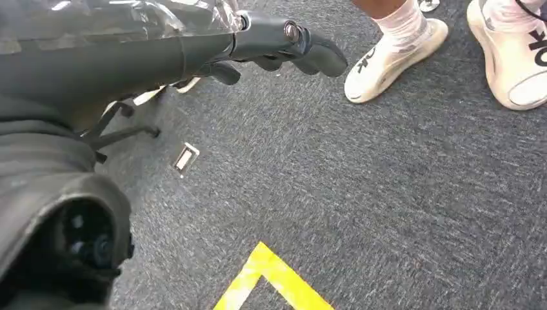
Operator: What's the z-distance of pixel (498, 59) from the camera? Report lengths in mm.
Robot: 573 mm
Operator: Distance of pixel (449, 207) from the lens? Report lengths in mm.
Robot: 546 mm
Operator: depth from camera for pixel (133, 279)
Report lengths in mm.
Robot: 942 mm
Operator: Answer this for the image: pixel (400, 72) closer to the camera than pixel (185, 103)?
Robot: yep
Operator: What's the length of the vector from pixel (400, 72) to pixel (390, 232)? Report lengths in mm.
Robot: 400 mm
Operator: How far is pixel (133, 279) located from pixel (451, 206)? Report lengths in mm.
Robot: 968 mm
